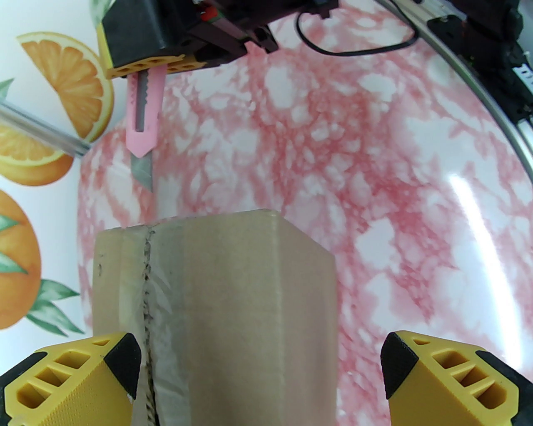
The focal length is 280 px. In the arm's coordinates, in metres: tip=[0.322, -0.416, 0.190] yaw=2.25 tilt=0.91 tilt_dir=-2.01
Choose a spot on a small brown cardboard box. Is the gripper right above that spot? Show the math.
Small brown cardboard box: at (226, 302)
Going straight down, the gripper lands at: (337, 316)
Gap right in the picture ≈ -0.022 m
Gap up in the picture ≈ 0.015 m
Picture right, in the arm's axes = (cos(yaw), sin(yaw)) = (cos(2.25), sin(2.25)) = (-0.628, 0.778)
Picture up, in the arm's axes = (-sin(yaw), cos(yaw)) = (-0.778, -0.628)
Move = gap right * picture right + gap up * picture up = -0.022 * (-0.628, 0.778) + 0.015 * (-0.778, -0.628) = (0.002, -0.027) m
New position = tip + move = (0.322, -0.416) + (0.002, -0.027) = (0.324, -0.443) m
Distance to move = sqrt(0.002^2 + (-0.027)^2) = 0.027 m
Lined up (within 0.02 m)? 0.027 >= 0.02, so no
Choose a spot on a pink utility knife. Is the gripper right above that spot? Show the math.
Pink utility knife: at (147, 83)
Going straight down, the gripper lands at: (337, 316)
Gap right in the picture ≈ -0.061 m
Gap up in the picture ≈ 0.136 m
Picture right, in the arm's axes = (cos(yaw), sin(yaw)) = (cos(2.25), sin(2.25)) = (-0.628, 0.778)
Picture up, in the arm's axes = (-sin(yaw), cos(yaw)) = (-0.778, -0.628)
Move = gap right * picture right + gap up * picture up = -0.061 * (-0.628, 0.778) + 0.136 * (-0.778, -0.628) = (-0.068, -0.133) m
New position = tip + move = (0.322, -0.416) + (-0.068, -0.133) = (0.254, -0.549) m
Distance to move = sqrt((-0.068)^2 + (-0.133)^2) = 0.149 m
Lined up (within 0.02 m)? 0.149 >= 0.02, so no
